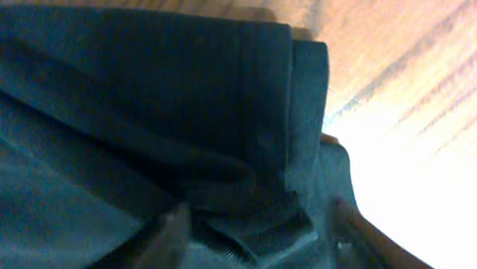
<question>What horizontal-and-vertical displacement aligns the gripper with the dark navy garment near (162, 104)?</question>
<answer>39 mm to the left; 32 mm up</answer>
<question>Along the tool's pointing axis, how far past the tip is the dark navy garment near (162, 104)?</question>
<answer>31 mm</answer>
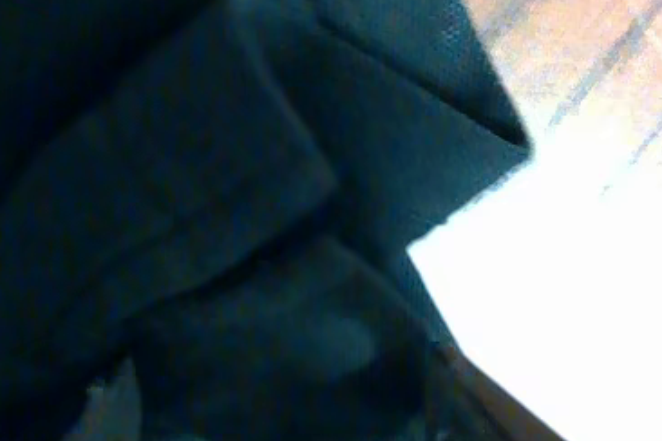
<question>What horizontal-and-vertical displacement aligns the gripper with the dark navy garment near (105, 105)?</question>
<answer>25 mm to the left; 45 mm up</answer>
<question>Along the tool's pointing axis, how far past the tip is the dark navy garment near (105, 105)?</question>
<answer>11 mm</answer>
